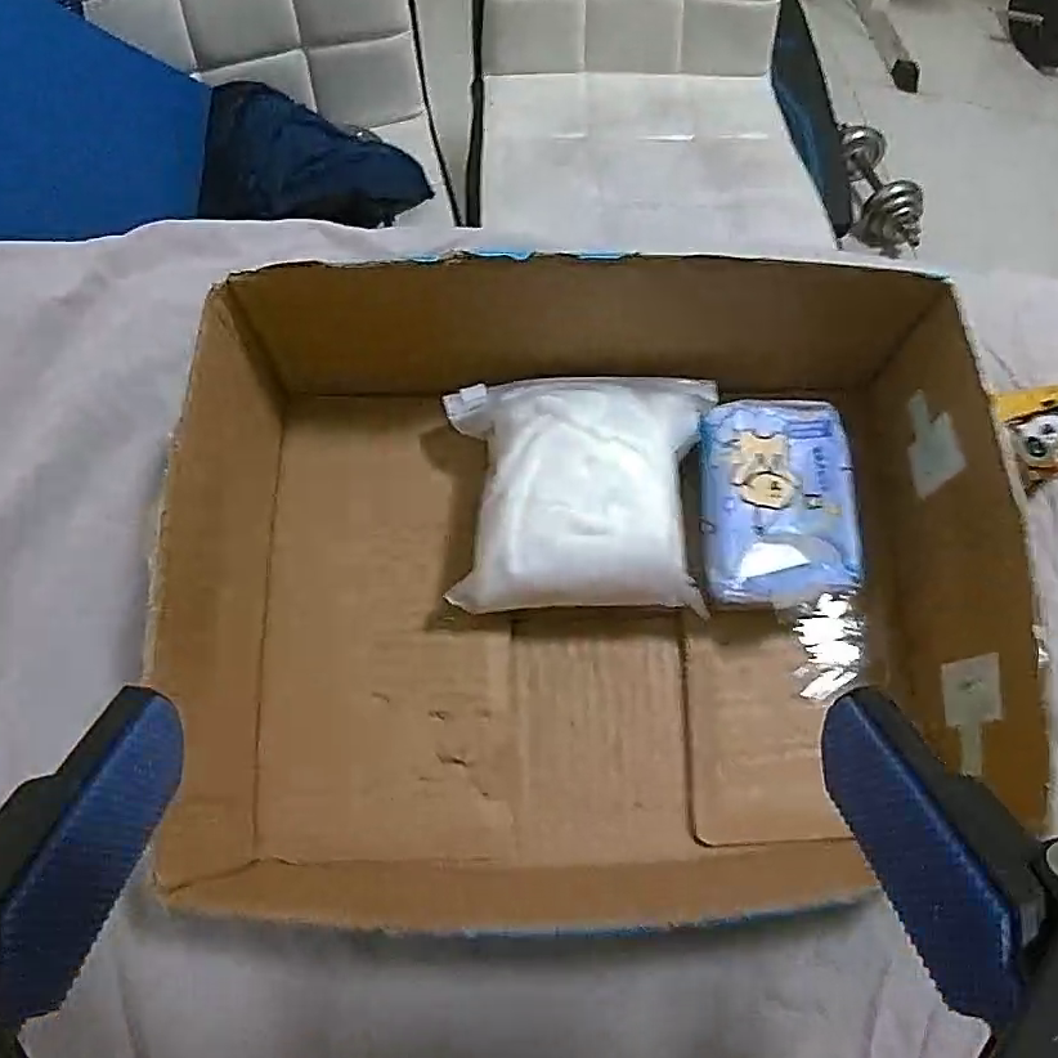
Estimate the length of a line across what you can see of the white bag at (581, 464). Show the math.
Actual span ≈ 10.1 cm
Endpoints: (580, 378), (583, 605)
Apparent span = √((583 - 580)² + (605 - 378)²) = 227 px
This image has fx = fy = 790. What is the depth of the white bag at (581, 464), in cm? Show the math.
Depth = focal length × actual span / apparent span = 790 × 10.1 / 227 = 35.1 cm
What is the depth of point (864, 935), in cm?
29.1
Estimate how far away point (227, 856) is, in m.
0.280
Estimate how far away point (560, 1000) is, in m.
0.285
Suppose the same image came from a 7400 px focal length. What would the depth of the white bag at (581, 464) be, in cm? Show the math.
Depth = focal length × actual span / apparent span = 7400 × 10.1 / 227 = 329.3 cm
